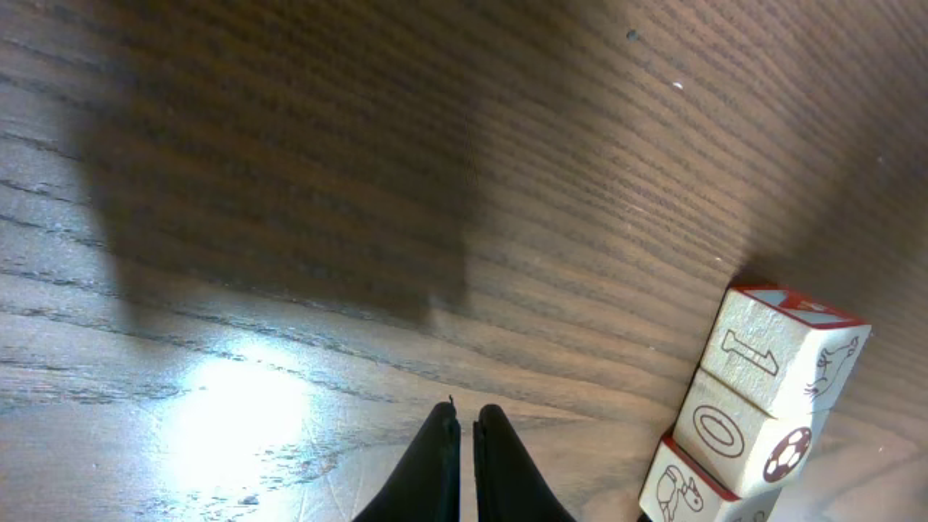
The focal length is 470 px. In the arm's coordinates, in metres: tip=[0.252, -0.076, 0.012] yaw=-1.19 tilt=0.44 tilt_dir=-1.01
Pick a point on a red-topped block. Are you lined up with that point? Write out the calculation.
Red-topped block: pixel (783, 355)
Going straight down, the gripper lands at: (421, 363)
Offset right in the picture ≈ 0.099 m
Offset up in the picture ≈ -0.007 m
Picture right, in the arm's axes = (cos(yaw), sin(yaw)) = (cos(-1.19), sin(-1.19)) = (0.372, -0.928)
Picture up, in the arm's axes = (-sin(yaw), cos(yaw)) = (0.928, 0.372)
Move = offset right * picture right + offset up * picture up = 0.099 * (0.372, -0.928) + (-0.007) * (0.928, 0.372) = (0.030, -0.094) m
Target = tip + move = (0.252, -0.076) + (0.030, -0.094) = (0.282, -0.170) m
Length of the move = sqrt(0.030^2 + (-0.094)^2) = 0.099 m
Lined up (within 0.02 m)? 0.099 >= 0.02, so no
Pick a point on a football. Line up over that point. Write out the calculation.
Football: pixel (743, 437)
Going straight down, the gripper lands at: (421, 363)
Offset right in the picture ≈ 0.096 m
Offset up in the picture ≈ -0.037 m
Picture right, in the arm's axes = (cos(yaw), sin(yaw)) = (cos(-1.19), sin(-1.19)) = (0.372, -0.928)
Picture up, in the arm's axes = (-sin(yaw), cos(yaw)) = (0.928, 0.372)
Move = offset right * picture right + offset up * picture up = 0.096 * (0.372, -0.928) + (-0.037) * (0.928, 0.372) = (0.001, -0.103) m
Target = tip + move = (0.252, -0.076) + (0.001, -0.103) = (0.253, -0.179) m
Length of the move = sqrt(0.001^2 + (-0.103)^2) = 0.103 m
Lined up before moving (within 0.02 m)? 0.103 >= 0.02, so no
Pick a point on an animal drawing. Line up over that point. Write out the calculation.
Animal drawing: pixel (679, 493)
Going straight down, the gripper lands at: (421, 363)
Offset right in the picture ≈ 0.088 m
Offset up in the picture ≈ -0.070 m
Picture right, in the arm's axes = (cos(yaw), sin(yaw)) = (cos(-1.19), sin(-1.19)) = (0.372, -0.928)
Picture up, in the arm's axes = (-sin(yaw), cos(yaw)) = (0.928, 0.372)
Move = offset right * picture right + offset up * picture up = 0.088 * (0.372, -0.928) + (-0.070) * (0.928, 0.372) = (-0.032, -0.108) m
Target = tip + move = (0.252, -0.076) + (-0.032, -0.108) = (0.220, -0.184) m
Length of the move = sqrt((-0.032)^2 + (-0.108)^2) = 0.113 m
Lined up before moving (within 0.02 m)? 0.113 >= 0.02, so no
